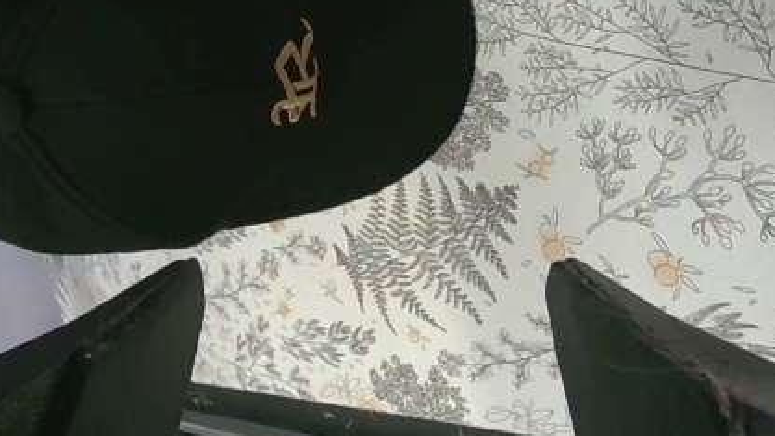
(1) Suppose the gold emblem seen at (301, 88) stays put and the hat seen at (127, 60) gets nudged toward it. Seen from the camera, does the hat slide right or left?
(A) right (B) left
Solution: (A)
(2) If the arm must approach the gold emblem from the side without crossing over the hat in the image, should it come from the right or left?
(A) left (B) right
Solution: (B)
